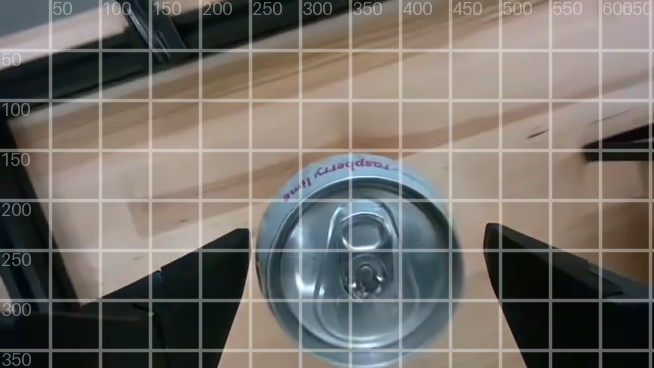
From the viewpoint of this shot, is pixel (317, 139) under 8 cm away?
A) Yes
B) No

B) No

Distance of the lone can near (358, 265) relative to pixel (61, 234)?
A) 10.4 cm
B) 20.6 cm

B) 20.6 cm

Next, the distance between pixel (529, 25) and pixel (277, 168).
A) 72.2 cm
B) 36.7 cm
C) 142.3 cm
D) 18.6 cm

D) 18.6 cm

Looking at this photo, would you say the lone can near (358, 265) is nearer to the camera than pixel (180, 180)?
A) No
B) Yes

B) Yes

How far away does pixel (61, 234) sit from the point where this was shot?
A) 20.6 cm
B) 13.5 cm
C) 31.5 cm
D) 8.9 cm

A) 20.6 cm

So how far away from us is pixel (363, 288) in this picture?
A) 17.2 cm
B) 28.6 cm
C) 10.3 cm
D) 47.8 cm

C) 10.3 cm

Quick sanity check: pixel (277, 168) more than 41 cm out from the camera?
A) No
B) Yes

A) No

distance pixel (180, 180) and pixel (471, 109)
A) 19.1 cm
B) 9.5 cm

A) 19.1 cm

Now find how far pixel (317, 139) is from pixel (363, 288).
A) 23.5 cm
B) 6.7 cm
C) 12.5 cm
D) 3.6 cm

C) 12.5 cm

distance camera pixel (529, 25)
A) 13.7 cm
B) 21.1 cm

B) 21.1 cm

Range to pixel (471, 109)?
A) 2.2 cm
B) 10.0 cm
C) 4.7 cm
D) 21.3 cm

D) 21.3 cm

